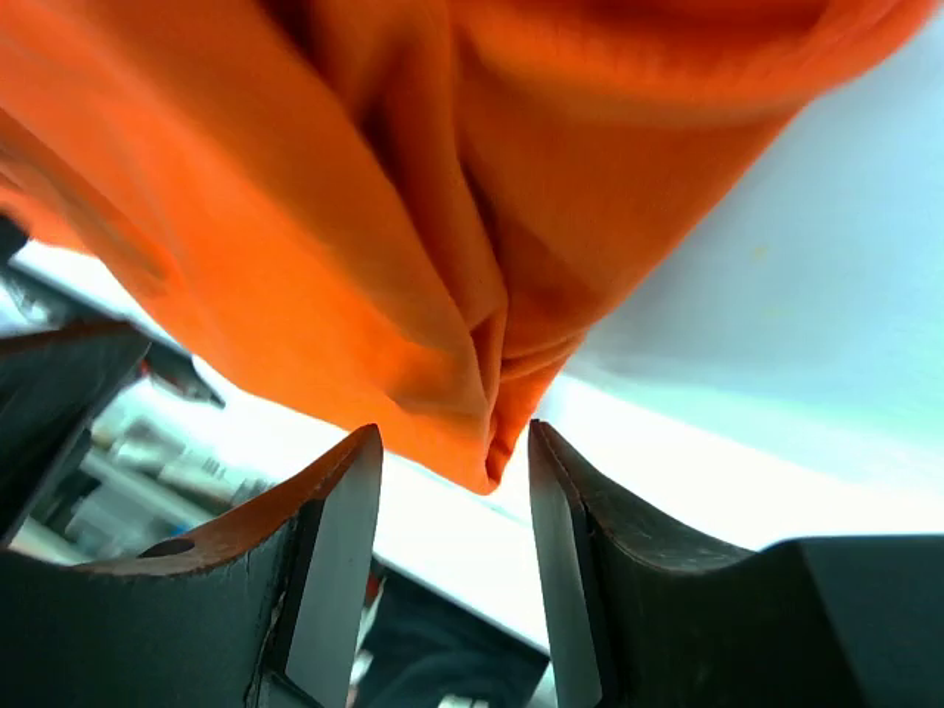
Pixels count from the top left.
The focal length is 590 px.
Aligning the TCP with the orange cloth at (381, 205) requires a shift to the left.
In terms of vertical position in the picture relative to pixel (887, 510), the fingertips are further up.
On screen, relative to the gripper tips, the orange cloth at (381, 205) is higher.
